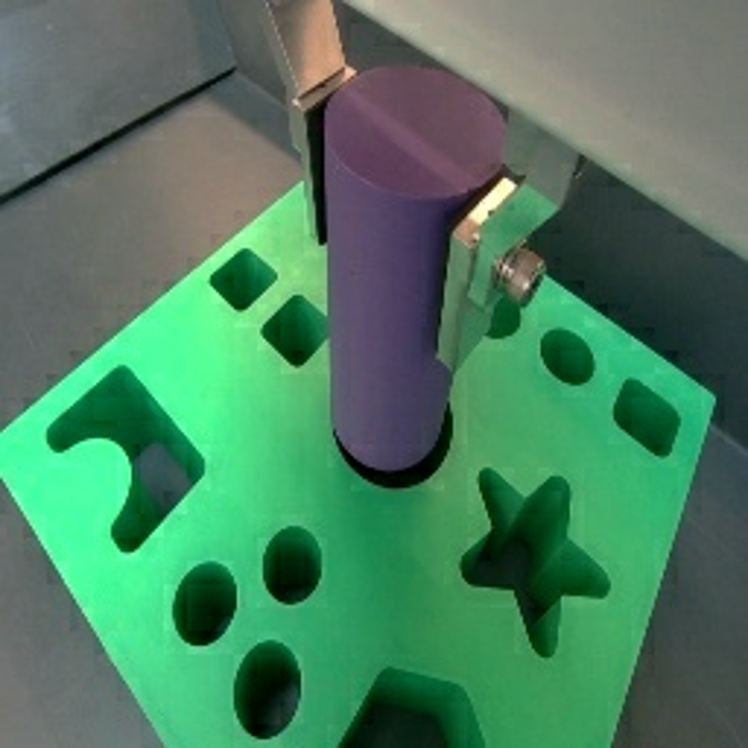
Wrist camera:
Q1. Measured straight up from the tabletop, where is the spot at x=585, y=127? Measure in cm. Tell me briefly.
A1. Its height is 17.9 cm.

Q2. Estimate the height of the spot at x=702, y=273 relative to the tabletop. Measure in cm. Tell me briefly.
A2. Its height is 5.8 cm.

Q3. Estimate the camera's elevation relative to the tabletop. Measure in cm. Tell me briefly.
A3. The camera is at 21.6 cm.

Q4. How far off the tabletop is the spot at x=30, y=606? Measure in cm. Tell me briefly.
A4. It's 0.0 cm up.

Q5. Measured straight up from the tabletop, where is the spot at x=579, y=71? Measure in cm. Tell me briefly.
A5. It's 18.4 cm up.

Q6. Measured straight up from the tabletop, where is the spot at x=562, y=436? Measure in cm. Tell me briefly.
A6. Its height is 4.9 cm.

